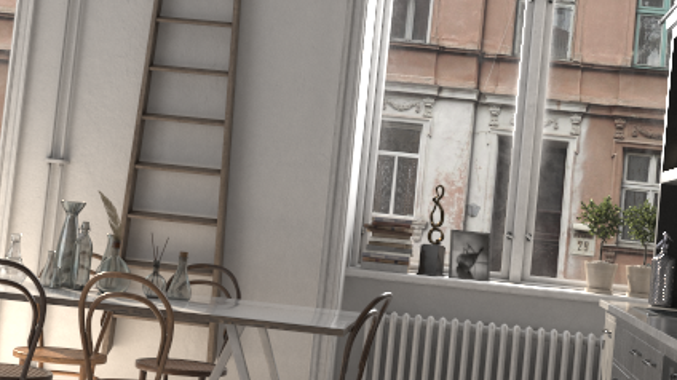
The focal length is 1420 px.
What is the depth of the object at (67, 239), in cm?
639.7
